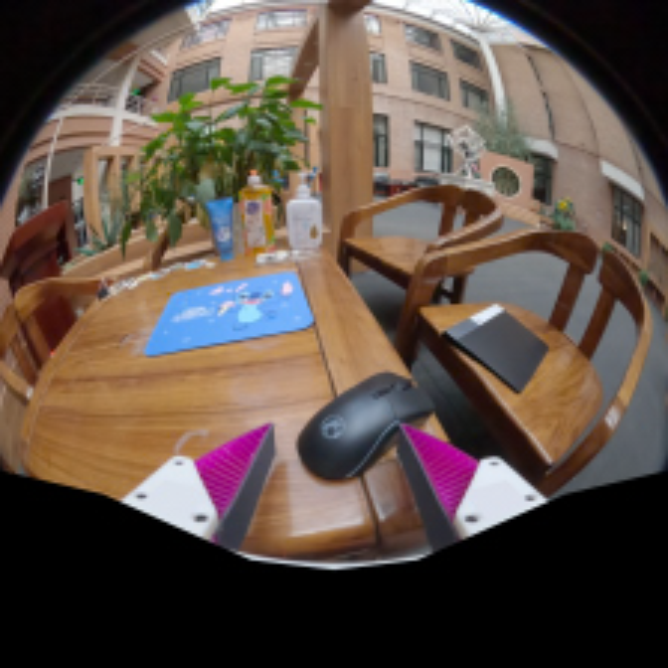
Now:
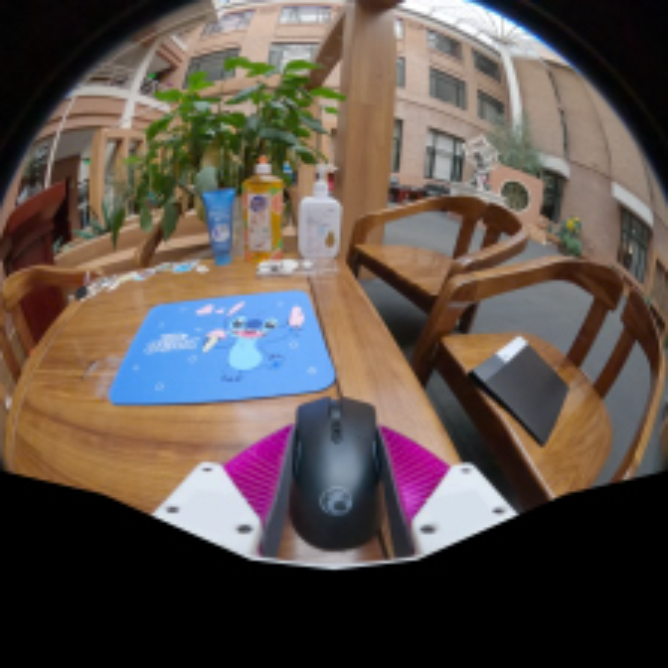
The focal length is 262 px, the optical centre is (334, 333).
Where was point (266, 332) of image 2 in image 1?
[265, 300]
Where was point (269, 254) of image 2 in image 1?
[265, 249]
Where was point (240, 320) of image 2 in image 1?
[244, 294]
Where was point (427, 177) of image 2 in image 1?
[418, 170]
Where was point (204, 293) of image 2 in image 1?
[214, 280]
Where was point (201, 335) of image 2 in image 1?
[215, 306]
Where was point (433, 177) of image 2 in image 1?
[423, 170]
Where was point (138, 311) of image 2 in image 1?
[161, 298]
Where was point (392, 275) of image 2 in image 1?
[378, 263]
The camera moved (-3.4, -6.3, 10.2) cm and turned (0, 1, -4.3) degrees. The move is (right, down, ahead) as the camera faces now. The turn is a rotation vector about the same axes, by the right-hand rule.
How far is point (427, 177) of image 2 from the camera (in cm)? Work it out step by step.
Same point in image 1: (418, 170)
Lens distortion: too large to triangulate
Depth by eye ≈ 631.7 cm
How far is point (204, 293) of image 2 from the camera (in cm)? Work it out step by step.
Same point in image 1: (214, 280)
Lens distortion: too large to triangulate
Depth by eye ≈ 39.5 cm
